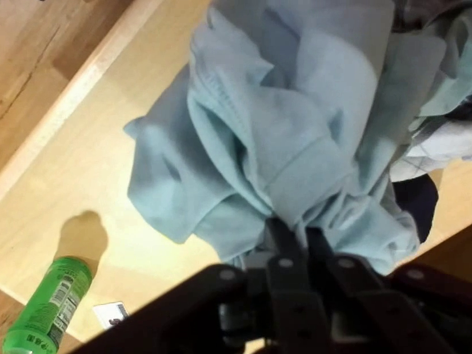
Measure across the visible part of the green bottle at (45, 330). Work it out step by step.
Actual span ≈ 6.1 cm
Opposite edges: (18, 316), (61, 338)
Span in the image = sqrt((61 - 18)^2 + (338 - 316)^2) = 48 px
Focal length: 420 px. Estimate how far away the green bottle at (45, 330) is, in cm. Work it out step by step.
Depth = focal length * actual span / span in the image = 420 * 6.1 / 48 = 53.4 cm
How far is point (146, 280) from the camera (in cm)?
64.7
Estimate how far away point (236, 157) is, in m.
0.165
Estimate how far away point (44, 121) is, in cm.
53.0
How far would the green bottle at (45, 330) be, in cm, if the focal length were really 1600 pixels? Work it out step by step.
Depth = focal length * actual span / span in the image = 1600 * 6.1 / 48 = 203.3 cm
